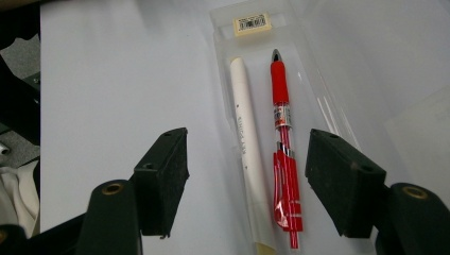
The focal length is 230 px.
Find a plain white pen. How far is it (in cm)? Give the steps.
Position in the image: (246, 143)
Opposite edges: (242, 158), (260, 155)
Span in pixels = √((260 − 242)² + (158 − 155)²) = 18 px
Actual span ≈ 1.2 cm
Depth = focal length × actual span / span in pixels = 230 × 1.2 / 18 = 15.3 cm
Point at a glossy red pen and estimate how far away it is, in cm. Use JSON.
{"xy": [283, 159], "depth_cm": 15.1}
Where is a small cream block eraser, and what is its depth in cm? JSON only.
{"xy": [253, 23], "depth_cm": 20.3}
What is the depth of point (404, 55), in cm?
18.0
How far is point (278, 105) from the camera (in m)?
0.167
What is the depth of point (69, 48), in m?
0.257
